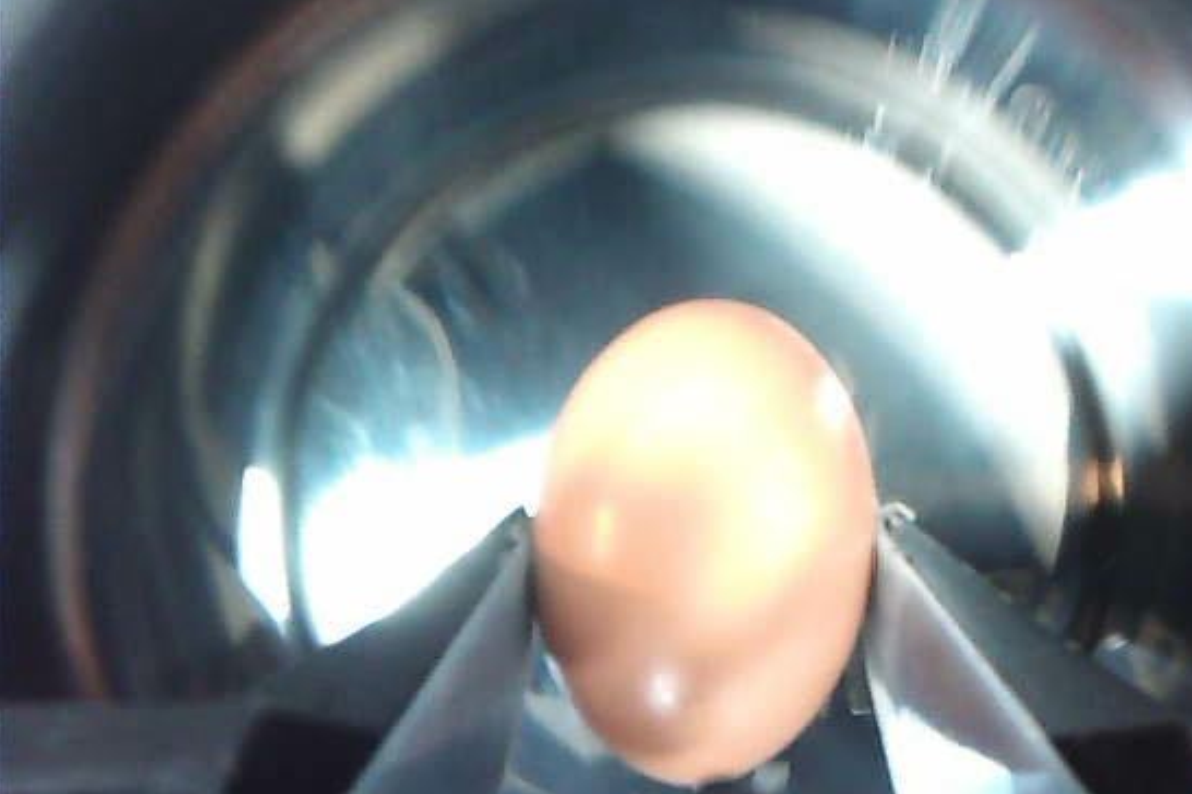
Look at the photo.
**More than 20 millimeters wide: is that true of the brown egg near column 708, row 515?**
yes

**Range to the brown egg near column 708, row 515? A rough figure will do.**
about 11 centimeters

